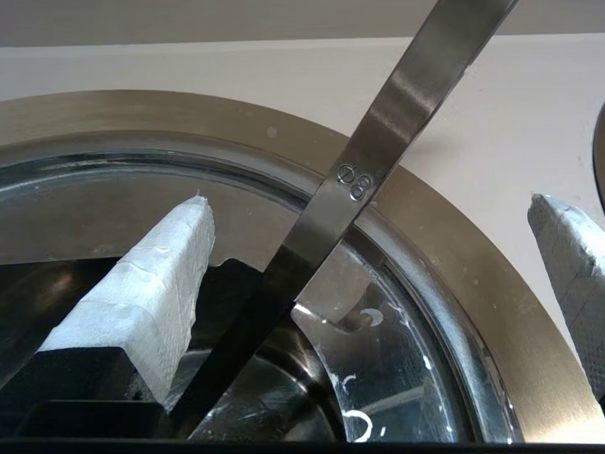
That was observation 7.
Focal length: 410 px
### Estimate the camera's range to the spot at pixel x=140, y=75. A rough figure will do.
0.22 metres

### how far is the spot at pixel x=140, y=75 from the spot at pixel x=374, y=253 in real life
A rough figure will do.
0.16 metres

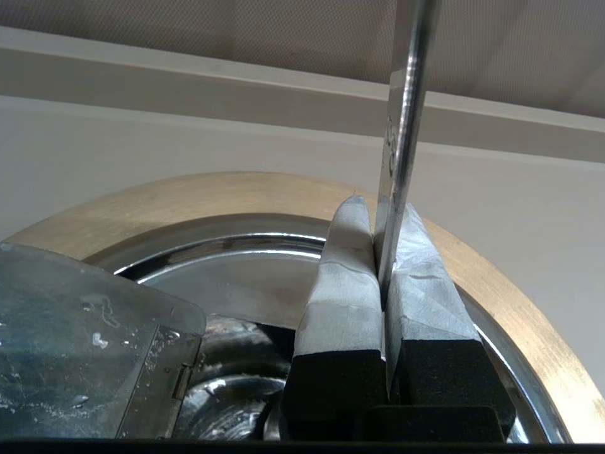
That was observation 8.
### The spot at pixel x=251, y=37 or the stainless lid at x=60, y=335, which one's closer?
the stainless lid at x=60, y=335

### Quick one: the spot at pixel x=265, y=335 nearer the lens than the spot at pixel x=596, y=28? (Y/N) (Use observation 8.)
Y

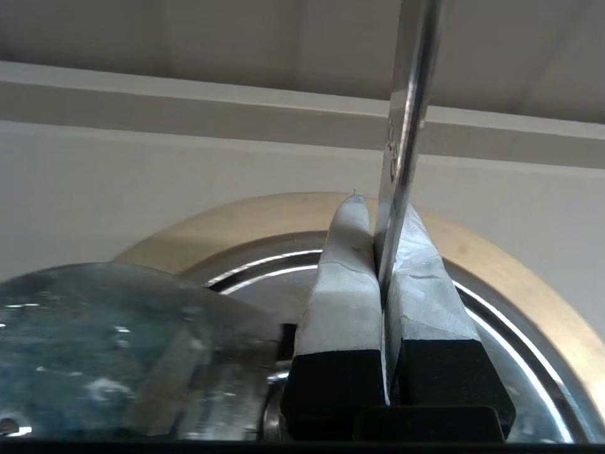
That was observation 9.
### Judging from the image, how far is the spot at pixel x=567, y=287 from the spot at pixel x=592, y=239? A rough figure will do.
0.05 metres

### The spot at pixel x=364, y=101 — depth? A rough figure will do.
0.27 metres

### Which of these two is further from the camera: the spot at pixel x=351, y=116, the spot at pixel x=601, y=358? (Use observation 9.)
the spot at pixel x=351, y=116

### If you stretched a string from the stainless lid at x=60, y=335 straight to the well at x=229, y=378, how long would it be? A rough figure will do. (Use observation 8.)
0.06 metres

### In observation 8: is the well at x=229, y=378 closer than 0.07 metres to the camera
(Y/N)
N

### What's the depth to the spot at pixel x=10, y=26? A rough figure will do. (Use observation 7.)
0.21 metres

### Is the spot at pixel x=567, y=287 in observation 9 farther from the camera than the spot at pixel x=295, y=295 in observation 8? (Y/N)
Y

